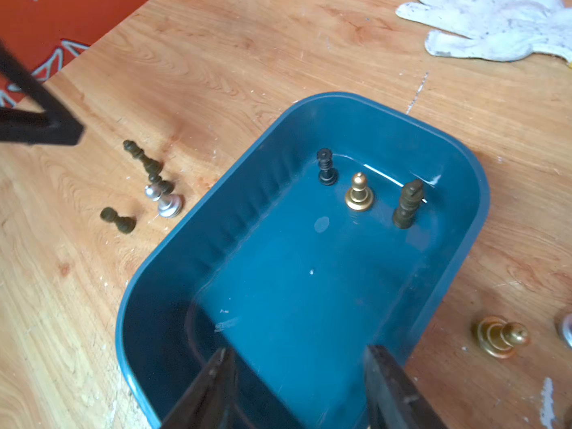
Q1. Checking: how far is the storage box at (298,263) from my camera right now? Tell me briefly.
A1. 24.0 cm, roughly.

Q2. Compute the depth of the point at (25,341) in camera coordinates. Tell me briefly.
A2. About 27.6 cm from the camera.

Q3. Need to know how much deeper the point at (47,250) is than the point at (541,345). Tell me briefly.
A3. Looks like 14.1 cm.

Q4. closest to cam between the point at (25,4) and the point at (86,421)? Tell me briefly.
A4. It looks like the point at (86,421) is nearer.

